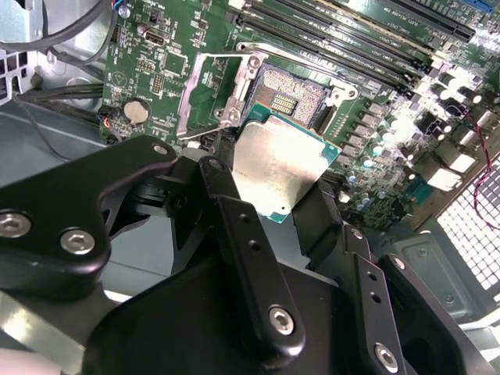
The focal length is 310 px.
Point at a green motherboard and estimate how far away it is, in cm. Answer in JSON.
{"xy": [383, 77], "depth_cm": 23.8}
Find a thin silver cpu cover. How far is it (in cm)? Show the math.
Pixel: (280, 158)
Opposite edges: (240, 134), (309, 189)
Size in pixels = sqrt((309 - 240)^2 + (189 - 134)^2) = 88 px
Physical size: about 4.3 cm
Distance from the camera = focal length * physical size / size in pixels = 310 * 4.3 / 88 = 15.1 cm
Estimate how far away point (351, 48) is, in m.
0.227
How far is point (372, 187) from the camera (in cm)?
30.2
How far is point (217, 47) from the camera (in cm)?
23.2
